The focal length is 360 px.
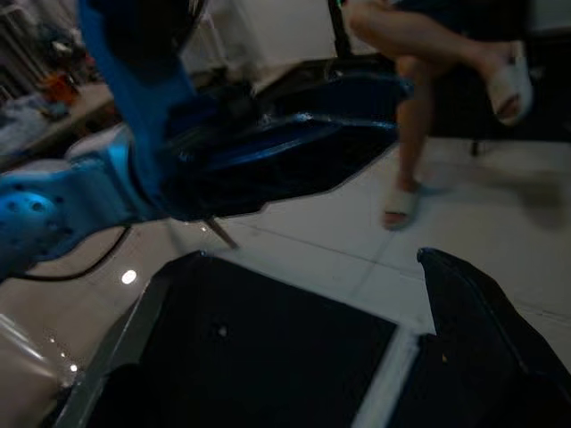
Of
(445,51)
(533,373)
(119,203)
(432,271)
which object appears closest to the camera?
(533,373)

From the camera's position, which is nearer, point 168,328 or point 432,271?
point 168,328

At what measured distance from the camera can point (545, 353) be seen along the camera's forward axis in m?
0.07

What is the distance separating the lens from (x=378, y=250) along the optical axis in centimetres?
100.7

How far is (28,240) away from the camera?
18.5cm

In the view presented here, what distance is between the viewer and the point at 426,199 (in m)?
1.05

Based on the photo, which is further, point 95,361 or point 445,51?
point 445,51

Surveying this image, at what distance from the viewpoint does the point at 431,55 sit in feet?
2.98

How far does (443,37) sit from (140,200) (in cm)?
94.8

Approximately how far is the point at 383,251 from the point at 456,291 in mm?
944

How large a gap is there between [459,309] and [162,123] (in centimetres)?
14.1

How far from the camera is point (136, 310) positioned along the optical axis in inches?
3.12

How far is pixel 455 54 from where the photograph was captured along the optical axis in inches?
35.23

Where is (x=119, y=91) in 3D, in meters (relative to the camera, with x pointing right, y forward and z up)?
(-0.072, 0.156, 0.051)

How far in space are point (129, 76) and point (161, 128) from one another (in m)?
0.03

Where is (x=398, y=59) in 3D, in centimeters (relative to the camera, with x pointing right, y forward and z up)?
(29.1, 93.3, 38.8)

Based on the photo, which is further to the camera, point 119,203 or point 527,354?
point 119,203

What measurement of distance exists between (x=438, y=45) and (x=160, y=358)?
1023 millimetres

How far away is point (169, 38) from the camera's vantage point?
0.571 ft

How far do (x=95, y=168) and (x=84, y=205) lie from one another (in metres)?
0.02

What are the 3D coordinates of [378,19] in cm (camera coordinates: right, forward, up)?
(23.4, 90.8, 47.8)

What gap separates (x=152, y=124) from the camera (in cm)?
16.3

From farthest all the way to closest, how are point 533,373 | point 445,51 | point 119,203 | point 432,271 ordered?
point 445,51, point 119,203, point 432,271, point 533,373
